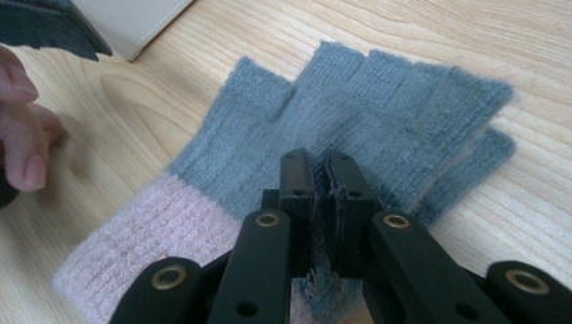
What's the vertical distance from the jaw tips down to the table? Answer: Roughly 2.4 cm
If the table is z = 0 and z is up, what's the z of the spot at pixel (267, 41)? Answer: Roughly 0.0 cm
